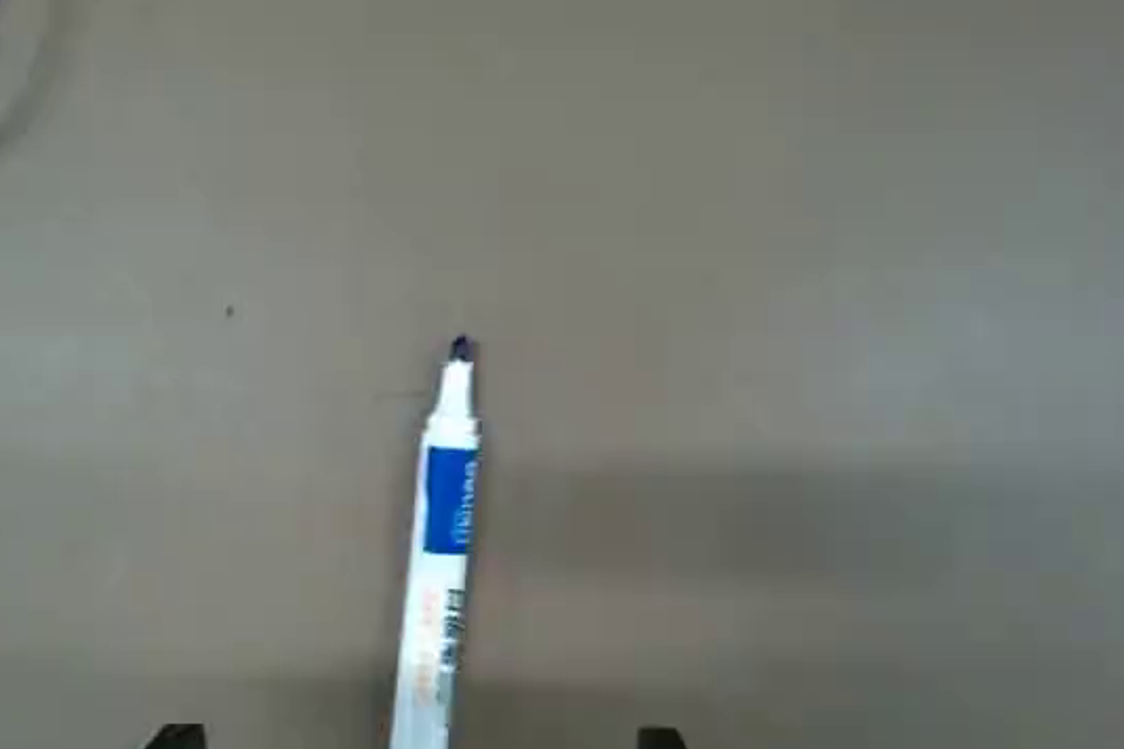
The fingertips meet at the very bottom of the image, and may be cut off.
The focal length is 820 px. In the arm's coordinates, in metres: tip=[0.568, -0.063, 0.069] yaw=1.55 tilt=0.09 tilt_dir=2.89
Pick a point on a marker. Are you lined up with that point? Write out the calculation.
Marker: at (434, 600)
Going straight down, the gripper lands at: (437, 662)
Error right in the picture ≈ -0.001 m
Error up in the picture ≈ 0.016 m
Picture right, in the arm's axes = (cos(yaw), sin(yaw)) = (cos(1.55), sin(1.55)) = (0.021, 1.000)
Picture up, in the arm's axes = (-sin(yaw), cos(yaw)) = (-1.000, 0.021)
Move = error right · picture right + error up · picture up = -0.001 · (0.021, 1.000) + 0.016 · (-1.000, 0.021) = (-0.016, -0.001) m
Goal = tip + move = (0.568, -0.063) + (-0.016, -0.001) = (0.552, -0.064) m
Distance to move = √((-0.016)² + (-0.001)²) = 0.016 m
Lined up (within 0.02 m)? 0.016 < 0.02, so yes
